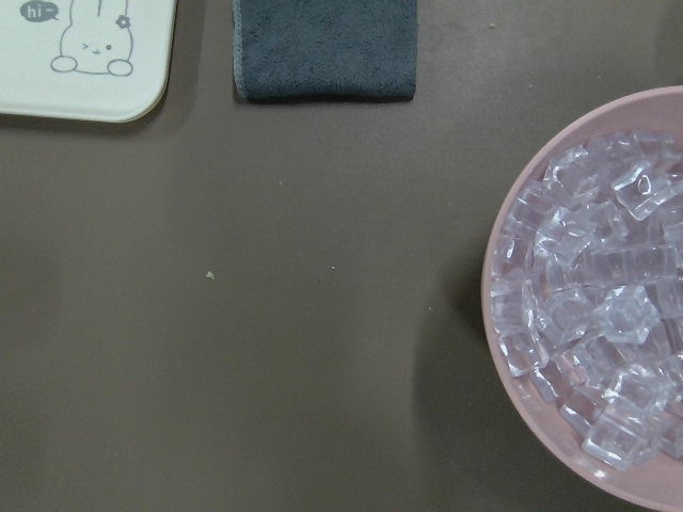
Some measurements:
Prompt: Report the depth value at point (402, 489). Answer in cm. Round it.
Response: Around 32 cm.

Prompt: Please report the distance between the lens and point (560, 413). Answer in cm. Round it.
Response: Point (560, 413) sits about 27 cm away.

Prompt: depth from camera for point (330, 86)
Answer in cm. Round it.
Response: The camera is 33 cm from point (330, 86).

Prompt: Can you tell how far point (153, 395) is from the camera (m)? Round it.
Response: Roughly 0.34 m.

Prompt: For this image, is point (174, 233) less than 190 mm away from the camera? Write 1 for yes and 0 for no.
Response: 0

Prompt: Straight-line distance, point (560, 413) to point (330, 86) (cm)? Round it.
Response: approx 25 cm

